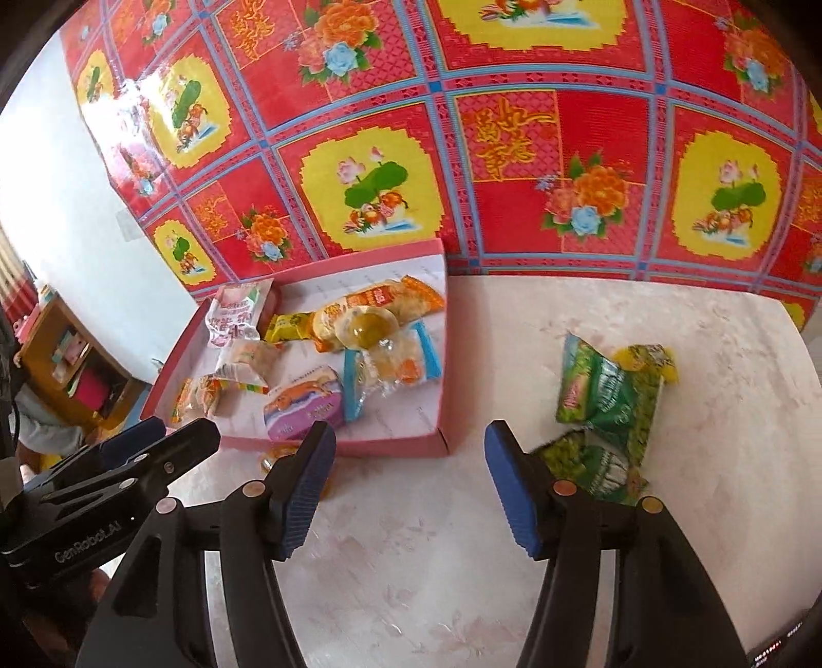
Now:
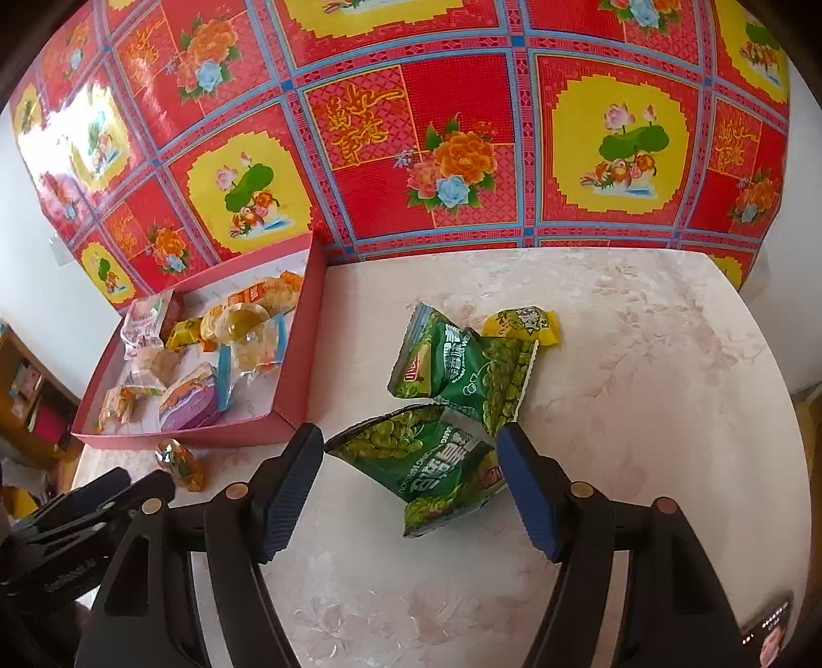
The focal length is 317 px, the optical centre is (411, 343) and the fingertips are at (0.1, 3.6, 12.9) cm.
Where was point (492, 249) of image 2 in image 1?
[608, 279]
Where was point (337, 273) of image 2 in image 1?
[459, 284]
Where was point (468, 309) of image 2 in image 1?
[597, 338]
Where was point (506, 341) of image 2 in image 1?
[642, 376]
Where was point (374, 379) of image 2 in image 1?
[514, 401]
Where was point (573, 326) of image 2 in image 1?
[682, 363]
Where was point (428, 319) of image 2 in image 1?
[577, 349]
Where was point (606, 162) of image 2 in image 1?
[715, 212]
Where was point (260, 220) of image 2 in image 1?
[382, 219]
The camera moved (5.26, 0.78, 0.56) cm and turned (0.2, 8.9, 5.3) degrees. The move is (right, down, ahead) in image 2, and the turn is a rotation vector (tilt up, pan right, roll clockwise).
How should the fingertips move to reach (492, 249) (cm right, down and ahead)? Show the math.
Match in image 1: (608, 279)
Lens distortion: too large to triangulate
Depth ≈ 20.8 cm
Right of the camera ≈ 5.6 cm
Down from the camera ≈ -6.5 cm
Offset = (right, down, depth) - fingertips = (5.6, -6.5, 20.8) - (0.1, 3.6, 12.9) = (5.5, -10.1, 7.9) cm
Between the fingers? no
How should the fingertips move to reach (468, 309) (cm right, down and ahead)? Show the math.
Match in image 1: (597, 338)
Lens distortion: too large to triangulate
Depth ≈ 17.7 cm
Right of the camera = (x - centre x) · depth / focal length = (468 - 411) · 17.7 / 317 = 3.2 cm
Down from the camera = (y - centre y) · depth / focal length = (309 - 343) · 17.7 / 317 = -1.9 cm
Offset = (right, down, depth) - fingertips = (3.2, -1.9, 17.7) - (0.1, 3.6, 12.9) = (3.1, -5.5, 4.8) cm
Between the fingers? no
